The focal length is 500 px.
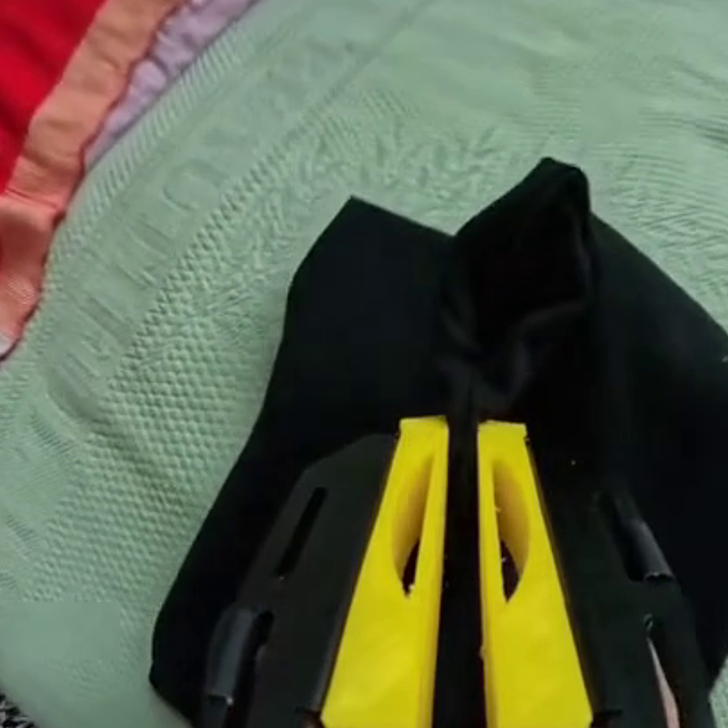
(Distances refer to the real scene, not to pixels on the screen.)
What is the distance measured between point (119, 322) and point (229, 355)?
0.250ft

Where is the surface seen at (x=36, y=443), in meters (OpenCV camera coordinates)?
(-0.198, 0.040, 0.270)

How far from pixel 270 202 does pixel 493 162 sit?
12.4 centimetres

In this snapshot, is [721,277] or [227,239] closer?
[721,277]

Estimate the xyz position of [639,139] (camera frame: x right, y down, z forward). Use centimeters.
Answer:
(15.2, -13.7, 24.9)

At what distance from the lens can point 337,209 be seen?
0.269 meters

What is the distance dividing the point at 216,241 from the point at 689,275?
9.98 inches

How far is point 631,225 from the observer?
0.771 feet

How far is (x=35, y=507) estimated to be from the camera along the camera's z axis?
0.854ft

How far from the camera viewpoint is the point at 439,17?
30.0 centimetres

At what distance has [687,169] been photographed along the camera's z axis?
0.238 m

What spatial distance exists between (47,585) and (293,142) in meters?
0.291

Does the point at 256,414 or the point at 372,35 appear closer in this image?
the point at 256,414

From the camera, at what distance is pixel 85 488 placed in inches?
10.19

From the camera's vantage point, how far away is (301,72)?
30.3 centimetres

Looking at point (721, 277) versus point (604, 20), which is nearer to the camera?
point (721, 277)

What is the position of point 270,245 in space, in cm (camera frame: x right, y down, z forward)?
(-5.1, -6.4, 26.9)

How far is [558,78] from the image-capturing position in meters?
0.272

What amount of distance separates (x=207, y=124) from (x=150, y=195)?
0.187ft

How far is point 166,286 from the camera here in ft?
0.896
